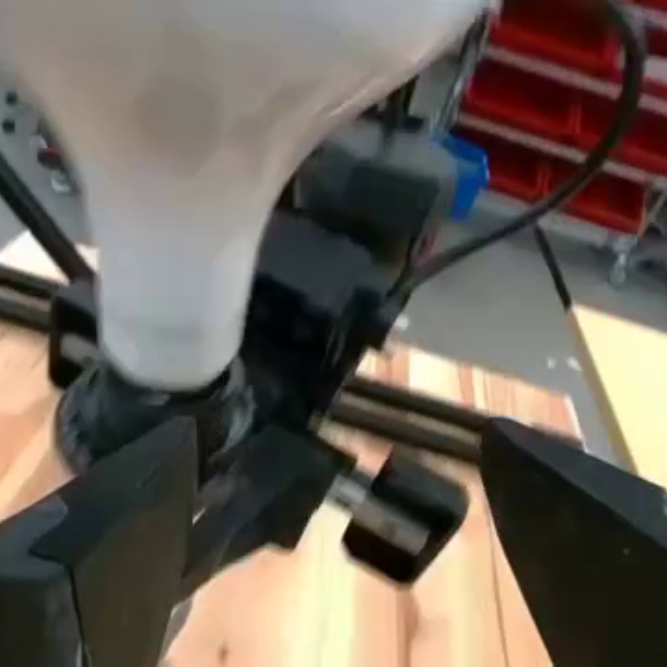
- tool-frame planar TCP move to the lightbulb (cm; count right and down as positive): -2.4, -5.3
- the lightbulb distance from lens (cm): 9.3
